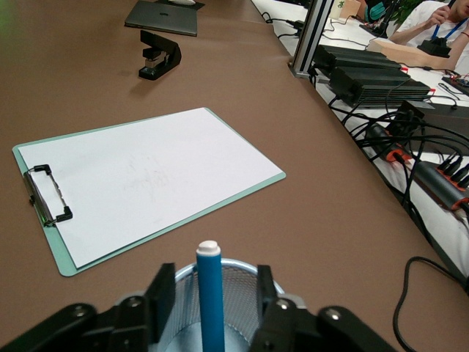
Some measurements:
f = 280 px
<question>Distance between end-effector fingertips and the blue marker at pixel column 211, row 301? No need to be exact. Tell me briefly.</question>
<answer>1 cm from the fingertips.</answer>
